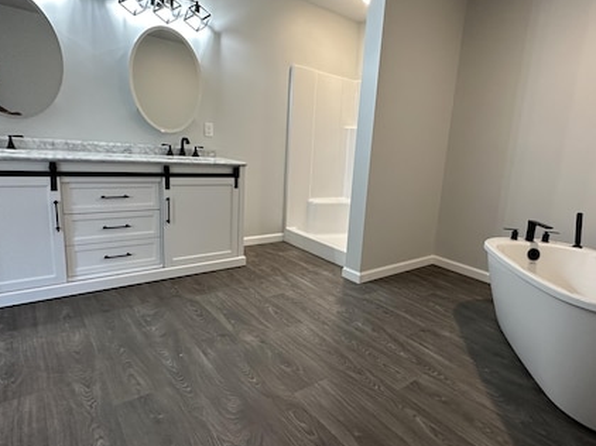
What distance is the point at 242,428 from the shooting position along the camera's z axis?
4.80 ft

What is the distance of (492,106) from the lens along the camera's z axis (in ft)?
9.59

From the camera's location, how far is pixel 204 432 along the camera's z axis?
4.77 feet

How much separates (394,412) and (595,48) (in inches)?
112

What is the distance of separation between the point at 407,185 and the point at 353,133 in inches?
54.5

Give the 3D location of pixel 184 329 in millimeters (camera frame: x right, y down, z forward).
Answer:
(-634, 627, 2224)

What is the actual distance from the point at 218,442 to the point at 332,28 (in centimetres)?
406

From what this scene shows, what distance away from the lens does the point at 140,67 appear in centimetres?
309

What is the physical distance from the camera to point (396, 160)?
2920mm

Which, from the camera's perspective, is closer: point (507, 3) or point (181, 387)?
point (181, 387)

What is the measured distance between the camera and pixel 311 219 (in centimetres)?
400

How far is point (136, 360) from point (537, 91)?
11.0 ft

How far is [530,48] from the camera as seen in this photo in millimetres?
2628

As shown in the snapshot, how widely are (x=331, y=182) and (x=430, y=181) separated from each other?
1.30 metres

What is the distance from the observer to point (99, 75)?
116 inches

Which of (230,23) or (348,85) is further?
(348,85)

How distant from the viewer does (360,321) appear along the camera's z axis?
7.58 ft

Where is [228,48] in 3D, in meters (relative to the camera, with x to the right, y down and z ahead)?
(-0.61, -1.66, 3.47)

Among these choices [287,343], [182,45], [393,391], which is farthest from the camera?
[182,45]

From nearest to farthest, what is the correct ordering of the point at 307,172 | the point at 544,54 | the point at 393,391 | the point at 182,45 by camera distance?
the point at 393,391 → the point at 544,54 → the point at 182,45 → the point at 307,172

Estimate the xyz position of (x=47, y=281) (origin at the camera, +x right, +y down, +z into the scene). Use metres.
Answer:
(-1.57, 0.37, 2.57)

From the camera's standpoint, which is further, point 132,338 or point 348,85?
point 348,85

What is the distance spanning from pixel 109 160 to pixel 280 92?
1.89 meters
